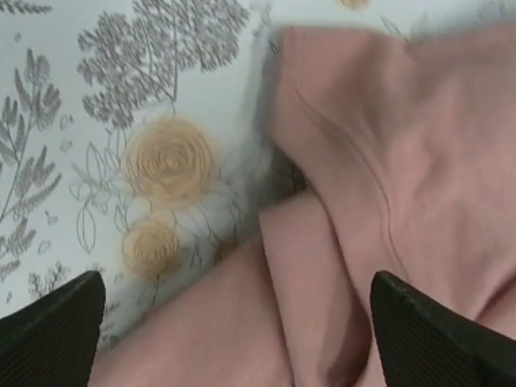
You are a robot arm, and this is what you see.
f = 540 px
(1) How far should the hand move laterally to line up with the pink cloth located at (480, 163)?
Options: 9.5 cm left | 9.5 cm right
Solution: 9.5 cm right
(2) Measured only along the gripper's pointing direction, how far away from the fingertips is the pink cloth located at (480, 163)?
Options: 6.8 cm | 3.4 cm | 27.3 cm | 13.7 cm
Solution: 6.8 cm
